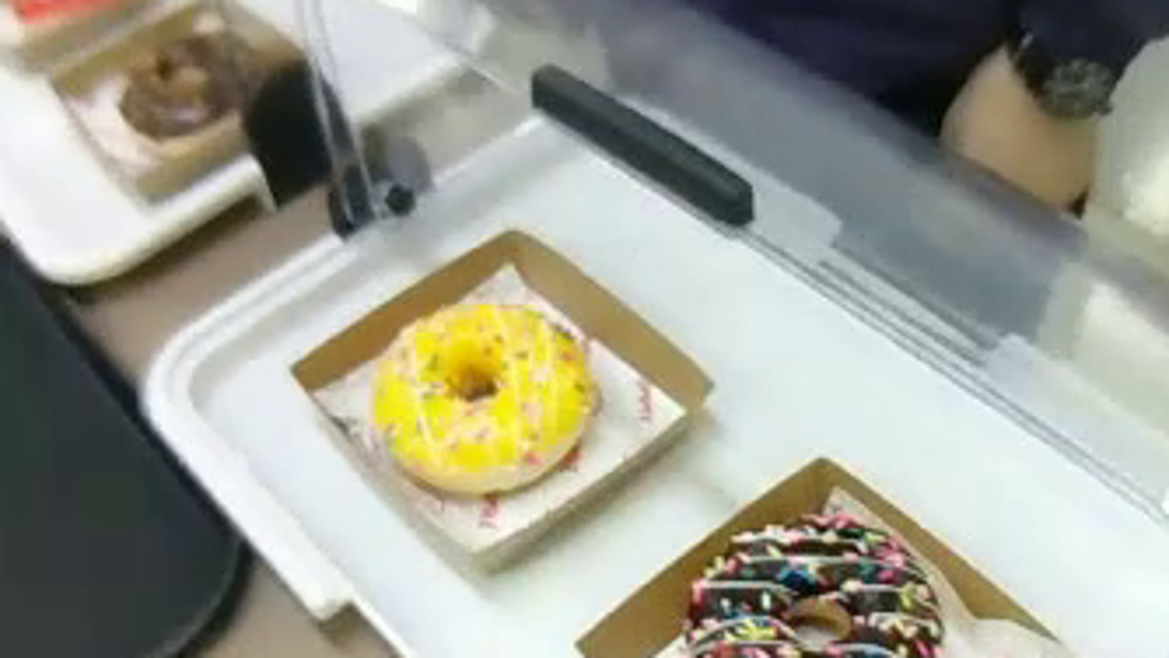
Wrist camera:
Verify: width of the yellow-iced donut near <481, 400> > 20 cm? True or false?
false

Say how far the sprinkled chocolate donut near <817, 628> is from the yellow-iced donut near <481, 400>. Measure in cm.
16.9 cm

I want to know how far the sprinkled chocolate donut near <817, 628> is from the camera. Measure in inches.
18.6 in

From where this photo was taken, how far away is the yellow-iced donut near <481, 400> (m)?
0.524 m

